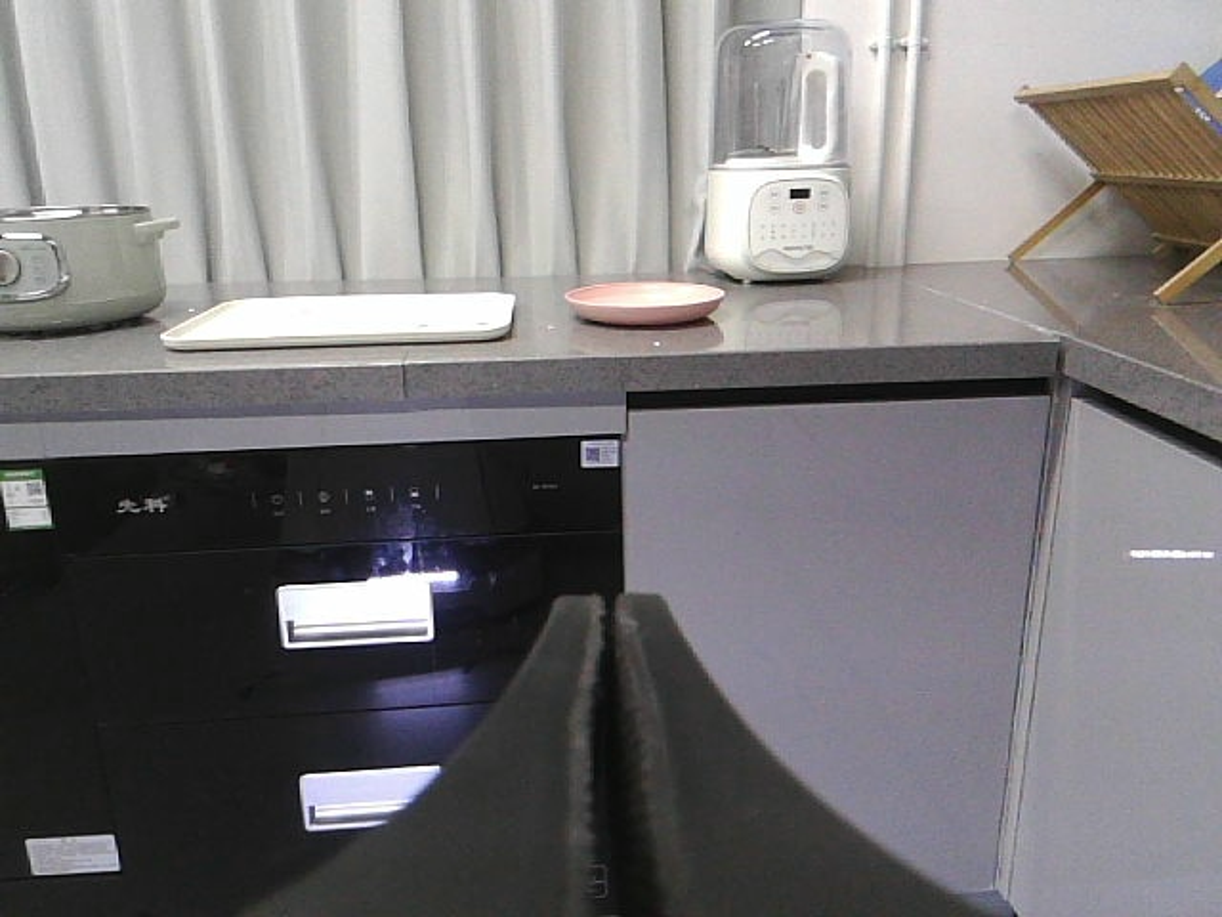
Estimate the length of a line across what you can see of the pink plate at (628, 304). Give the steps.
True size ≈ 17.9 cm
Opposite edges: (574, 306), (721, 301)
Size in the image = √((721 − 574)² + (306 − 301)²) = 147 px
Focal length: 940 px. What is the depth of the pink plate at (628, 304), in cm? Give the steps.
Depth = focal length × true size ÷ size in the image = 940 × 17.9 ÷ 147 = 114.5 cm
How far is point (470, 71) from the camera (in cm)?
145.3
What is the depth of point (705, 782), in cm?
7.6
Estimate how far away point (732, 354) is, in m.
0.979
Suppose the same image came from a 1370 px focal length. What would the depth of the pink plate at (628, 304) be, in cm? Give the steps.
Depth = focal length × true size ÷ size in the image = 1370 × 17.9 ÷ 147 = 166.8 cm
